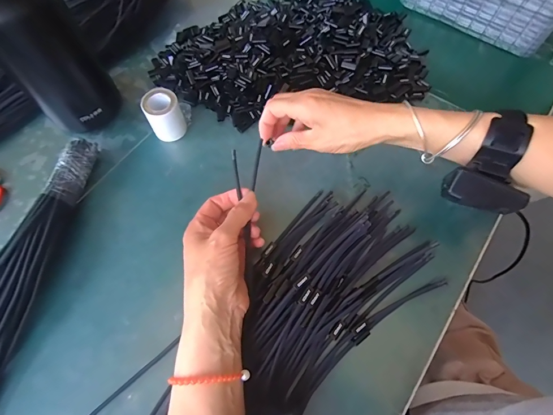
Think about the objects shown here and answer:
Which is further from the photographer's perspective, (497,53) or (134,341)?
(497,53)

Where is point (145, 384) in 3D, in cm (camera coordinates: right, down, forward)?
(-12.6, 16.9, 31.7)

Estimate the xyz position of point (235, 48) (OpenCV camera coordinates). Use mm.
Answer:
(-56, -216, 451)

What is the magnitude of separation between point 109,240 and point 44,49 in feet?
0.694

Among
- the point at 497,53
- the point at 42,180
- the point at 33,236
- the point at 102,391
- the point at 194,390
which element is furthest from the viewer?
the point at 497,53

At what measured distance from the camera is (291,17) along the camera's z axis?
0.476 meters

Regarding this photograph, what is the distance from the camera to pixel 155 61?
0.487 metres

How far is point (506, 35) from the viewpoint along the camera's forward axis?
1.541 feet

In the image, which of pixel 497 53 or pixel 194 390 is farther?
pixel 497 53

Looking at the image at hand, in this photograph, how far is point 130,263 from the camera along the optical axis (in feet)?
1.196

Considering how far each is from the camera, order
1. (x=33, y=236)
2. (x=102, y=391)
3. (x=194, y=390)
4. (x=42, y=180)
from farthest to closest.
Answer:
(x=42, y=180) > (x=33, y=236) > (x=102, y=391) > (x=194, y=390)

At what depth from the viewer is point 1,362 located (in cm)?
31.5

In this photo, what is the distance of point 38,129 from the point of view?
43.9 cm

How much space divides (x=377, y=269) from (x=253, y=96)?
10.51 inches

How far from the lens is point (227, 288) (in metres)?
0.276

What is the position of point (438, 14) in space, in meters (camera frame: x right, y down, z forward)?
(0.246, -0.294, 0.504)

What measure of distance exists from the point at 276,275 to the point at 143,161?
22.2cm

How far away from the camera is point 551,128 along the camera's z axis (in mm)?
290

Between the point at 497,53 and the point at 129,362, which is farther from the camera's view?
the point at 497,53

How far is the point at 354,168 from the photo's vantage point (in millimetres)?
409

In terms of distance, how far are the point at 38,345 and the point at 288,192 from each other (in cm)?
30.2

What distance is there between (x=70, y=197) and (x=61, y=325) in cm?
13.7

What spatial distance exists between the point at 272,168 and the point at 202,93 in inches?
5.74
